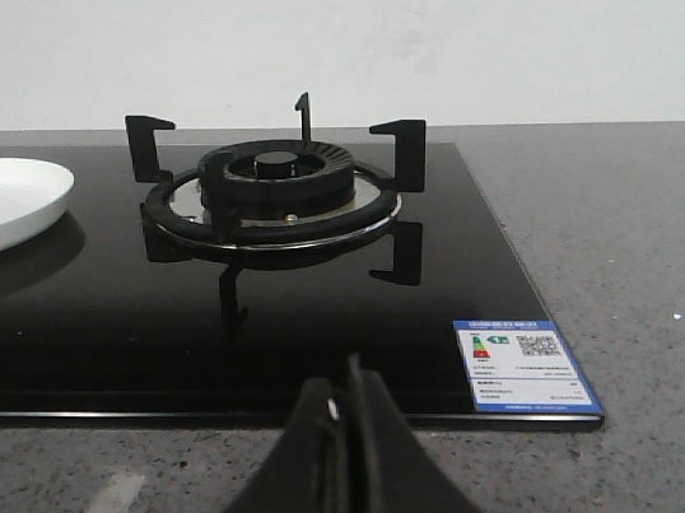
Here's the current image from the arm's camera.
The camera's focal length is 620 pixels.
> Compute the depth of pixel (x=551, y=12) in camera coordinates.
67.5 cm
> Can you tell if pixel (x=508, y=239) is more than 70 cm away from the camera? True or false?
false
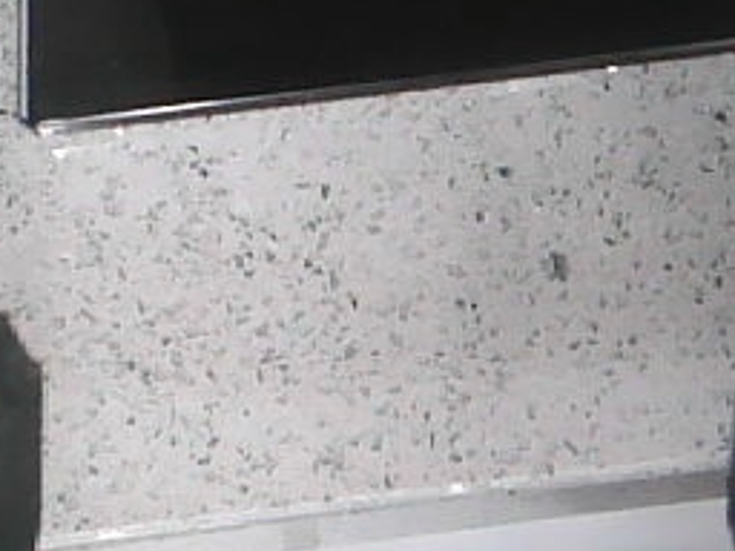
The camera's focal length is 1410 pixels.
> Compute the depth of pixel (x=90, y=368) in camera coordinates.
29.2 cm
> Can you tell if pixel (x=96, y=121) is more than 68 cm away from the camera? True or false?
false
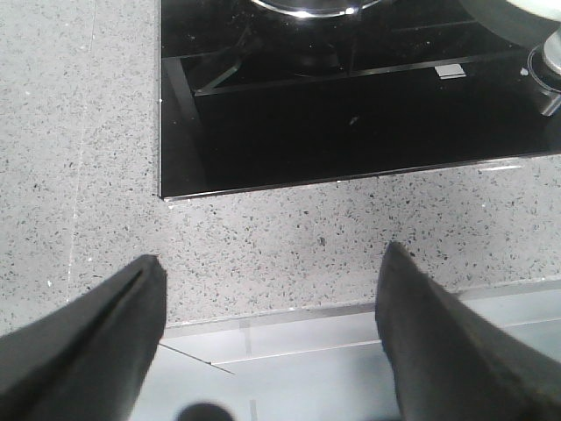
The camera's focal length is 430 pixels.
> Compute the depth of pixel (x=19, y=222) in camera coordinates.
30.6 cm
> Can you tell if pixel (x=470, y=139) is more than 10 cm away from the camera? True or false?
true
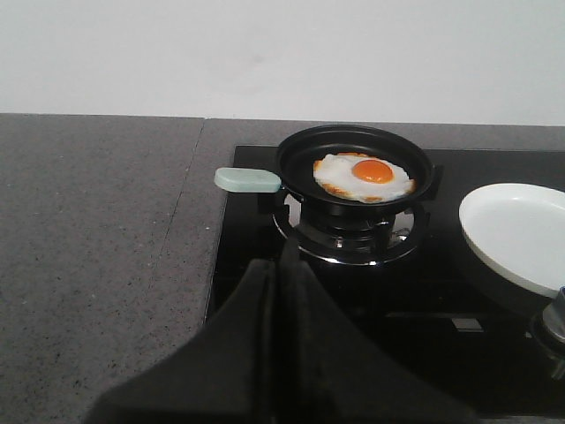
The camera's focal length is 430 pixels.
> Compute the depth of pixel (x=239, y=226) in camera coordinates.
50.1 cm
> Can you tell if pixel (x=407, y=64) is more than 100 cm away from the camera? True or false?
false
